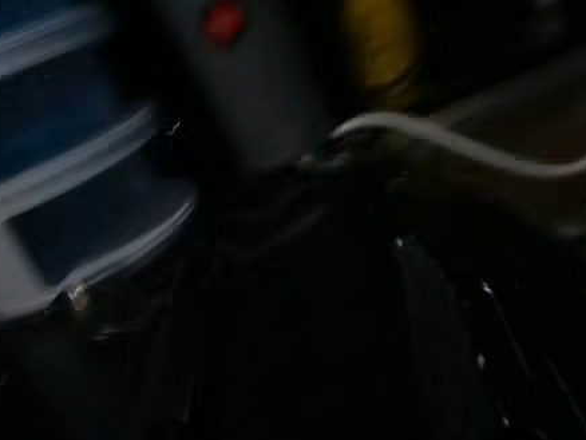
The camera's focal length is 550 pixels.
distance from camera to the spot at (x=217, y=58) (mm)? Tell me briefly.
The spot at (x=217, y=58) is at a depth of 514 mm.
Compare the depth of the spot at (x=99, y=316) and the spot at (x=376, y=78). Which is farther? Answer in a sentence.
Given the spot at (x=99, y=316) and the spot at (x=376, y=78), the farther one from the lens is the spot at (x=376, y=78).
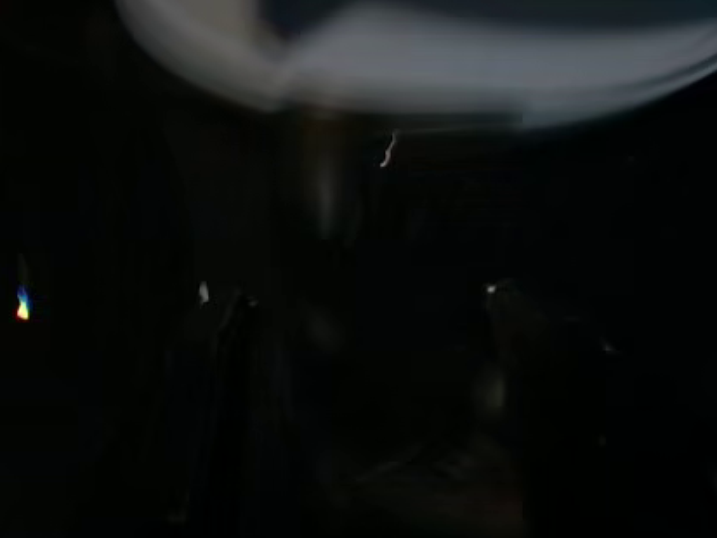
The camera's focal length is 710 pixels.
distance from camera to the spot at (x=198, y=426) (mm)? Tell me briefly.
The spot at (x=198, y=426) is at a depth of 75 mm.
Compare the depth of the spot at (x=513, y=379) and the spot at (x=171, y=512). Which is farther? Answer in a sentence.
Given the spot at (x=513, y=379) and the spot at (x=171, y=512), the farther one from the lens is the spot at (x=513, y=379).
